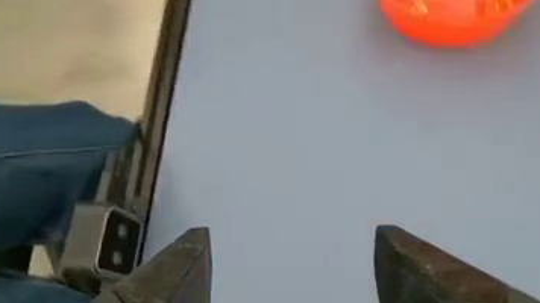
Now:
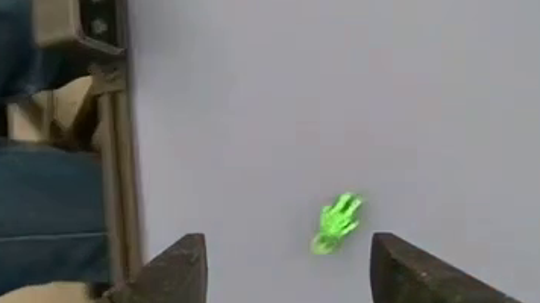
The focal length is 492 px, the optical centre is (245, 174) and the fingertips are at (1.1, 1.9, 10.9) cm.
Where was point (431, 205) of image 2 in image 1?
out of view
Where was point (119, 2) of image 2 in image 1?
[140, 234]
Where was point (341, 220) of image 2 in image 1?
out of view
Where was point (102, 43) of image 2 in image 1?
[114, 273]
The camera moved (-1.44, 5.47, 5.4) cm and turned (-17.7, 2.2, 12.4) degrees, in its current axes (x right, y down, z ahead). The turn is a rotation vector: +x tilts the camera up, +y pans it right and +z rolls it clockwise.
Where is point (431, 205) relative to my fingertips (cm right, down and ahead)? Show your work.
Same point in image 1: out of view, so can't triangulate
Depth by eye ≈ 25.8 cm
Right of the camera = (x - centre x) * depth / focal length = (431 - 245) * 25.8 / 492 = 9.8 cm
Down from the camera = (y - centre y) * depth / focal length = (205 - 174) * 25.8 / 492 = 1.6 cm
Offset = (right, down, depth) - fingertips = (9.8, 1.6, 25.8) - (1.1, 1.9, 10.9) = (8.7, -0.3, 14.9) cm
Between the fingers? no
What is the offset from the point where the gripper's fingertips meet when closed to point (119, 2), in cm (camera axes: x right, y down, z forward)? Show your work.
Same point in image 1: (140, 234)
Lens distortion: small
Corrected for the turn = (140, 234) rotated by (17.7, -2.2, -12.4) degrees = (119, 105)
Parallax in y = 105 - 2 = 103 px
Pixels from centre = 105 - 174 = -69 px
Depth = (focal length * move down - pixels from centre * move ahead) / parallax = (492 * 5.47 - (-69) * 5.4) / 103 = (2691.24 - (-372.6)) / 103 = 3063.84 / 103 = 29.7 cm
Right of the camera ≈ -7.7 cm
Down from the camera ≈ -10.5 cm
Offset = (right, down, depth) - fingertips = (-7.7, -10.5, 29.7) - (1.1, 1.9, 10.9) = (-8.8, -12.4, 18.8) cm
Between the fingers? no
